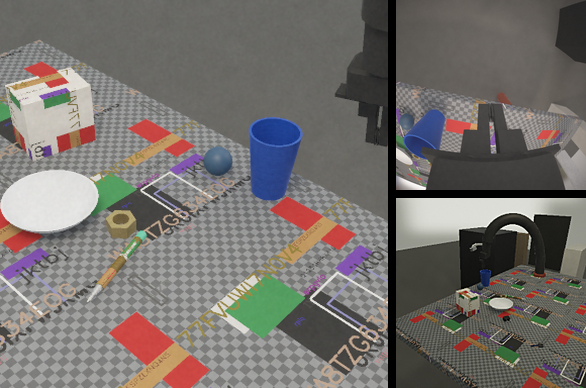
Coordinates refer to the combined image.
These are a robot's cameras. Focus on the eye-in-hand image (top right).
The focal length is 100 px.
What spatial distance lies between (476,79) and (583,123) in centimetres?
134.2

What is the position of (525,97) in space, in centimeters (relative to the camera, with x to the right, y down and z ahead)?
(39.3, 2.9, 109.0)

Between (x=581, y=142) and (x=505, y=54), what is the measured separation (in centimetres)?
115.5

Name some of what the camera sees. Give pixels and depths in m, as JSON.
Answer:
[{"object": "ball", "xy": [406, 121], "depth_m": 0.158}, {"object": "bowl", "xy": [400, 154], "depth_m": 0.237}, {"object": "cup", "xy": [425, 132], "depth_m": 0.121}]

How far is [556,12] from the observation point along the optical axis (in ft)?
2.429

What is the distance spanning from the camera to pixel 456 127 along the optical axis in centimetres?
21.7

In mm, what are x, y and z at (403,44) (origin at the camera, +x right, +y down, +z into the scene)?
(-891, -536, 649)

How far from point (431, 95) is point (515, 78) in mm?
906

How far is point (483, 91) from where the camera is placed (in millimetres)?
986

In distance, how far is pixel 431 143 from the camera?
11.3 cm

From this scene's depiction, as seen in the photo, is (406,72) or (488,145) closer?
(488,145)

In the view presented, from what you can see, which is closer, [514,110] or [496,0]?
[514,110]

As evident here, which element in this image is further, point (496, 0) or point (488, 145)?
point (496, 0)

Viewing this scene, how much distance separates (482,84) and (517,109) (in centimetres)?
75.4

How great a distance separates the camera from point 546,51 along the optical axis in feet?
3.026

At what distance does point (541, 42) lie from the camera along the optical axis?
878 millimetres

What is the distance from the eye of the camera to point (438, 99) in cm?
18.4

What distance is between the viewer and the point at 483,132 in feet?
0.257
